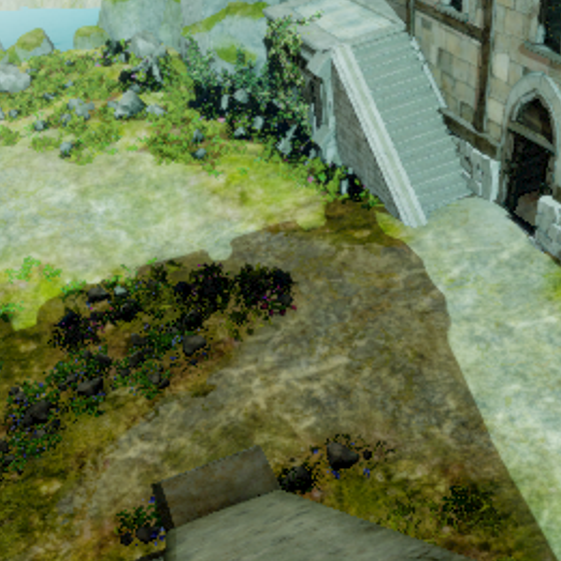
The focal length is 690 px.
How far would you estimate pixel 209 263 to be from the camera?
2063cm

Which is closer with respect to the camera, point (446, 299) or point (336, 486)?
point (336, 486)

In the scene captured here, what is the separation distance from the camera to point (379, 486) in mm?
13889

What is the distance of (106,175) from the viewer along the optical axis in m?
24.0

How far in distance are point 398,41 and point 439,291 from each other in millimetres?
8800

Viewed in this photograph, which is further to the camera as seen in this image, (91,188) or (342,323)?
(91,188)

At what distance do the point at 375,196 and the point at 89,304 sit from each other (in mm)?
9397

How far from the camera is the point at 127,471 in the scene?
14.8 m

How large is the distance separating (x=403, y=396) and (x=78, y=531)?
7725mm

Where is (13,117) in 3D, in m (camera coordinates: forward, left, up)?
(28.16, 11.22, 6.76)

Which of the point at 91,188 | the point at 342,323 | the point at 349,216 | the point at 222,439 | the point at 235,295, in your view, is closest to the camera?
the point at 222,439

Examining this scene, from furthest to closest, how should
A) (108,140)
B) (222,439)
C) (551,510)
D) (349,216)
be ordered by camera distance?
(108,140)
(349,216)
(222,439)
(551,510)

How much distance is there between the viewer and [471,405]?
604 inches

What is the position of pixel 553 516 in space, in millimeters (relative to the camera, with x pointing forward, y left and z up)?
(13018, -4941, -4394)

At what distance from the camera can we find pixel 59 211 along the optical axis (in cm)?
2275

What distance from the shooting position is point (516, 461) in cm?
1410

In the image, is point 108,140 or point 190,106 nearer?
point 108,140

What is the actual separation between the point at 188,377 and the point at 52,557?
214 inches

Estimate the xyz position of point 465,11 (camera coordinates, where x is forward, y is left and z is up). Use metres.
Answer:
(19.63, -4.77, 7.08)

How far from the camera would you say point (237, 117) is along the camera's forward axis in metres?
27.6

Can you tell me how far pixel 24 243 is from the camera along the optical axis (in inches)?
853

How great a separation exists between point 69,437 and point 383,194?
38.6 feet

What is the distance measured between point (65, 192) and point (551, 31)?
1529 centimetres
